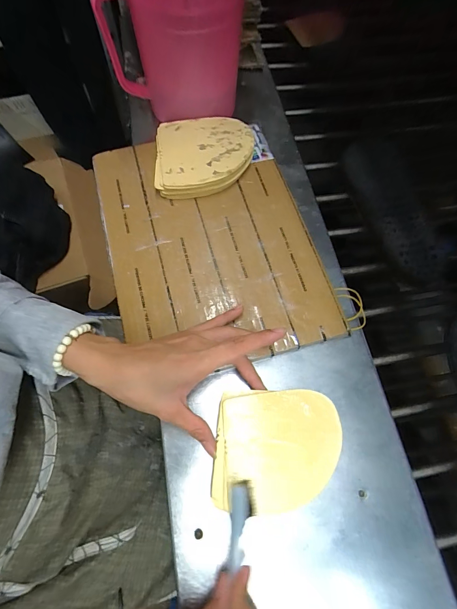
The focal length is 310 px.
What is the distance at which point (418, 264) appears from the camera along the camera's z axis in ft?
1.379

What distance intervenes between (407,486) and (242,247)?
0.305 m

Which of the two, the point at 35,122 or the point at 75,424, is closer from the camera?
the point at 75,424

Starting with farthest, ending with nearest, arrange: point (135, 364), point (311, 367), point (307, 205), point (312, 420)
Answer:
point (307, 205), point (311, 367), point (312, 420), point (135, 364)

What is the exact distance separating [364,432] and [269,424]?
0.339 ft

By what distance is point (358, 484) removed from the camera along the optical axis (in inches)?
11.78

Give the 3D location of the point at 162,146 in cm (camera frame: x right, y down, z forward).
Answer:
(-8.7, -20.7, 40.3)

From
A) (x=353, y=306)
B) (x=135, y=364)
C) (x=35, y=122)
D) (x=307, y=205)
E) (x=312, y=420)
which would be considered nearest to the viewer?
(x=135, y=364)

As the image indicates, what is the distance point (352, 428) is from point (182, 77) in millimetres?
456

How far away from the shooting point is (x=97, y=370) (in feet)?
0.882

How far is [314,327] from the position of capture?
0.345 meters

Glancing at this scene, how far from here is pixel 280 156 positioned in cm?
45.1

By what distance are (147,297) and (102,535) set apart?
282mm

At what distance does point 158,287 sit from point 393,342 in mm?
329

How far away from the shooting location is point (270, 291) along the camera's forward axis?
1.164 ft

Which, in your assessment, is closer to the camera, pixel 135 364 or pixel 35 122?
pixel 135 364

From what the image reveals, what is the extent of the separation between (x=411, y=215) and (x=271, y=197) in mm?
212

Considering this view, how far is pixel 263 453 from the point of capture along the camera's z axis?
0.942ft

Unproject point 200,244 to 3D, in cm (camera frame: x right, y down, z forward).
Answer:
(-3.4, -7.4, 37.7)

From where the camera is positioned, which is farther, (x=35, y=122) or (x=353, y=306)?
(x=35, y=122)

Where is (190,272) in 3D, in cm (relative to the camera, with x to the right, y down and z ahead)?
(-4.5, -3.7, 36.3)

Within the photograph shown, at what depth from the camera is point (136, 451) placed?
421mm

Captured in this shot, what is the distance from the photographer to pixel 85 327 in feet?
0.979
